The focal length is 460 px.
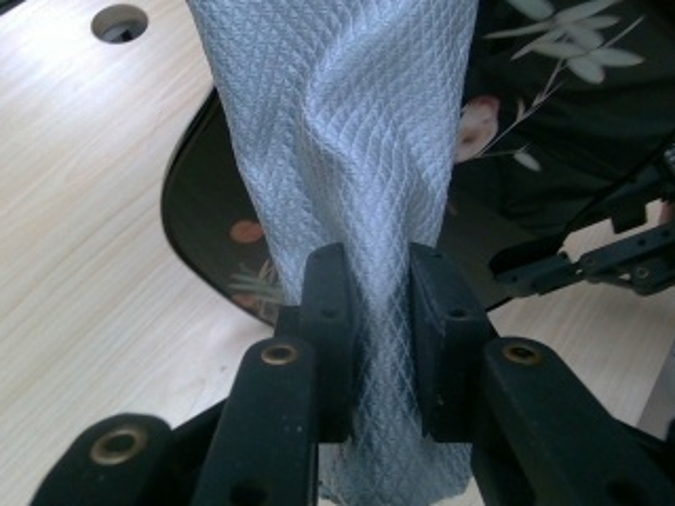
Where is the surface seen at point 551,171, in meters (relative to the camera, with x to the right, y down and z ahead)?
(0.084, -0.032, 0.180)

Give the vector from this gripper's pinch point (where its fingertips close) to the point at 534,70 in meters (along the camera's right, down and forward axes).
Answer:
(0.052, -0.063, 0.026)

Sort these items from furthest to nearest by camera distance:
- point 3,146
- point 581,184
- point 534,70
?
point 3,146 > point 581,184 > point 534,70

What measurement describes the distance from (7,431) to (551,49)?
0.34 m

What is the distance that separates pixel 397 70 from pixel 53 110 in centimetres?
37.0

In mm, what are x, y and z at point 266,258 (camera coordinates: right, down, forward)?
(-35, 3, 224)

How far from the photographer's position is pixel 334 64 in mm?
87

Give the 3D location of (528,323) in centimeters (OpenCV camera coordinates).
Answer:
(13.2, 4.9, 31.8)

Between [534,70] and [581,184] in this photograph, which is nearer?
[534,70]

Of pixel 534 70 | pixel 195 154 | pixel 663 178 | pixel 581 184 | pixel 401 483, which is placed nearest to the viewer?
pixel 401 483

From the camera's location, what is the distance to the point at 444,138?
0.317 feet

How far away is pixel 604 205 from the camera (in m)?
0.24

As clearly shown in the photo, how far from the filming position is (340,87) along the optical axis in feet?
0.29

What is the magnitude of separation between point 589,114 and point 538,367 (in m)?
0.13

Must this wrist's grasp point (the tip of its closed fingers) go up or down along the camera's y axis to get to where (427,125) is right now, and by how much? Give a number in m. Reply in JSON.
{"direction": "up", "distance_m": 0.034}

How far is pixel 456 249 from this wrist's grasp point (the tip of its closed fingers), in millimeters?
130

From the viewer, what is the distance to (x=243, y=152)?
0.316 feet

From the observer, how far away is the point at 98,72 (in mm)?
379

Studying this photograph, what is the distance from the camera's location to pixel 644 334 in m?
0.32

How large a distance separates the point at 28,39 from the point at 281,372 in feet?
1.52

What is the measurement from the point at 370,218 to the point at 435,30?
0.135 ft

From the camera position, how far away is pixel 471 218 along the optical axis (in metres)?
0.21

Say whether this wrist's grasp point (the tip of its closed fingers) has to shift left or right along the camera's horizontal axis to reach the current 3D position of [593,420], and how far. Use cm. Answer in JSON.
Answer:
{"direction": "right", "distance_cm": 2.2}

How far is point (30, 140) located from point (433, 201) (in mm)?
369

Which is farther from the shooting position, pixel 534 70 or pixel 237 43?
pixel 534 70

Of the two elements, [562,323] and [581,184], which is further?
[562,323]

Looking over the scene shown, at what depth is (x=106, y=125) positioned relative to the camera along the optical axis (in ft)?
1.18
